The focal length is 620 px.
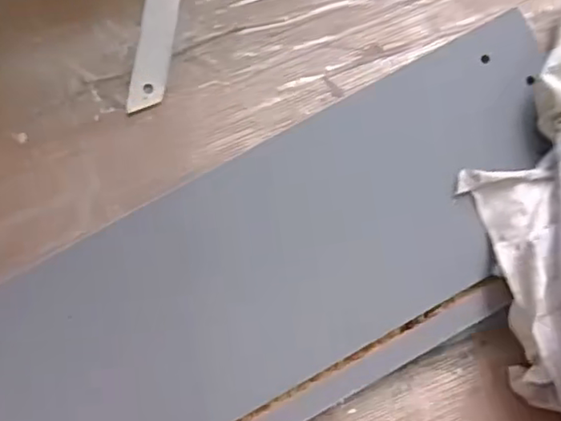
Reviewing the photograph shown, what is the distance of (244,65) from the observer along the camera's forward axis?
321 millimetres

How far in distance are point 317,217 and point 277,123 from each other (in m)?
0.186

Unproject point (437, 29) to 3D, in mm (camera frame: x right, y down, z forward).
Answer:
(82, -95, 338)

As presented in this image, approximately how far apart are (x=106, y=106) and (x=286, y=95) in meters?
0.093

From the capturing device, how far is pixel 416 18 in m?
0.338

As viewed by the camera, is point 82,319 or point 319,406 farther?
point 82,319

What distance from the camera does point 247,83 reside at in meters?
0.321

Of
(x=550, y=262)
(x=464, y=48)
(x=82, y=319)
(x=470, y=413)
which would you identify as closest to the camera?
(x=550, y=262)

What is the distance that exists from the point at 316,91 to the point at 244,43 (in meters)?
0.045

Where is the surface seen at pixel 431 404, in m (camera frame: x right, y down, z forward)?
(0.075, 0.098, 0.318)

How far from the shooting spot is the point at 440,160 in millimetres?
478

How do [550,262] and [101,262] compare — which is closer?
[550,262]

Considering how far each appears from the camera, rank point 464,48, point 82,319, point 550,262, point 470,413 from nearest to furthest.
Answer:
point 550,262, point 470,413, point 82,319, point 464,48

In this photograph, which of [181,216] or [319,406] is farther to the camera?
[181,216]

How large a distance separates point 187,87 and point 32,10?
87 mm

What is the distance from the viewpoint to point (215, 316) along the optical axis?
468 millimetres

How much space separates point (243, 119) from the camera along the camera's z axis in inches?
12.58

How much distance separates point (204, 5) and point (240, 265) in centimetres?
22.0

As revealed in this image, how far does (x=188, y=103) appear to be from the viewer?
314 millimetres

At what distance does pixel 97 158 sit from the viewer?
0.999ft

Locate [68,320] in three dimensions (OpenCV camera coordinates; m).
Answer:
(-0.146, 0.075, 0.408)

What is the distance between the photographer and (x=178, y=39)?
1.030ft

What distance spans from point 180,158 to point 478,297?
163mm
